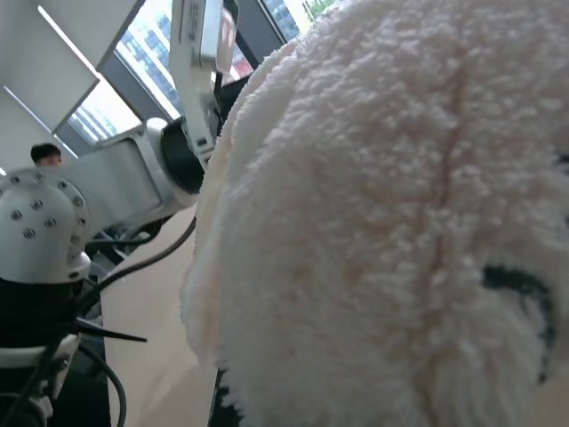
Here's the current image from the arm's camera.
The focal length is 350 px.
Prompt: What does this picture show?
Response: A fluffy white plush object with dark stitching fills much of the view, with a silver robot arm behind it in a room with windows.

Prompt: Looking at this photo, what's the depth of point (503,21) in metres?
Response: 0.067 m

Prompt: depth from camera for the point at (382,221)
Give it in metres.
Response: 0.070 m

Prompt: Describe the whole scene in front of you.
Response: A fluffy, whitish plush item is very close to the camera and covers the right side of the view. To its left is a silver and black robot arm with dark cables, beside a pale tabletop. In the background there are large windows with blinds, and the top of a person's dark-haired head is visible at the far left.

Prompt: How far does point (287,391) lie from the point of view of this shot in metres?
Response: 0.072 m

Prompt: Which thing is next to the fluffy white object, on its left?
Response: A silver and black robot arm is to the left of the fluffy white object.

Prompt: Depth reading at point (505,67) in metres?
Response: 0.068 m

